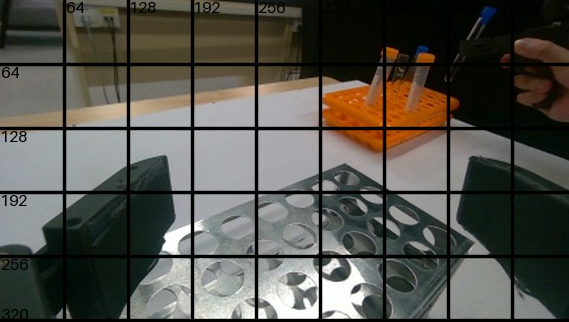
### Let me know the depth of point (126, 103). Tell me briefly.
Somewhere near 19.4 inches.

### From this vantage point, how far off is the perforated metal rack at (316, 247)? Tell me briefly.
Maybe 6.0 inches.

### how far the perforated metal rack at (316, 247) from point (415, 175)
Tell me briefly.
Around 10.7 inches.

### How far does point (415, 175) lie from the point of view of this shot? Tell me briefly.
Somewhere near 14.8 inches.

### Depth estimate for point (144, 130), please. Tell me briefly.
Somewhere near 15.1 inches.

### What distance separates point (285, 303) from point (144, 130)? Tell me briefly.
Somewhere around 13.2 inches.

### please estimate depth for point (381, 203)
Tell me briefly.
Estimated at 7.6 inches.

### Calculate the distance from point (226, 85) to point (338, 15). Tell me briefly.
Straight line: 31.3 inches.

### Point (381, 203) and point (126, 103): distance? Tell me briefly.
Around 18.3 inches, point to point.

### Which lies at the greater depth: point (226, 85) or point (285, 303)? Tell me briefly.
Point (226, 85).

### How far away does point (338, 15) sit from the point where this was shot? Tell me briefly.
Approximately 56.3 inches.

